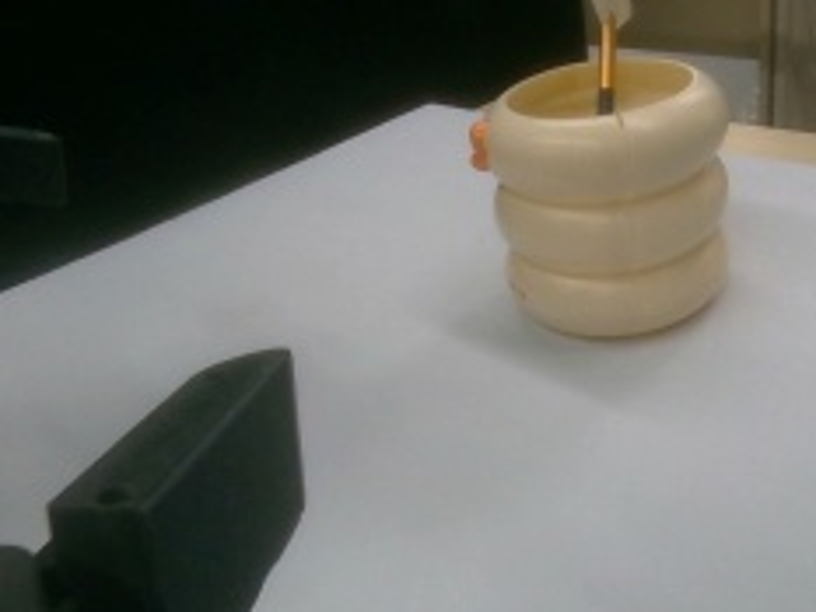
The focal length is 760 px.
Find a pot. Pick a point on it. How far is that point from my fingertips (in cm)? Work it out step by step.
Where the fingertips would meet: at (576, 379), depth ≈ 11.2 cm
Pot: at (618, 194), depth ≈ 29.6 cm
Ahead = object depth − fingertip depth = 29.6 − 11.2 = 18.4 cm
Right of the fingertips ≈ 3.1 cm
Down from the fingertips ≈ -6.1 cm
Distance = √(ahead² + right² + down²) = √(18.4² + 3.1² + (-6.1)²) = 19.6 cm
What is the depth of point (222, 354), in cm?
38.2
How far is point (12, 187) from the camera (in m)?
0.262
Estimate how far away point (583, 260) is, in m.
0.316
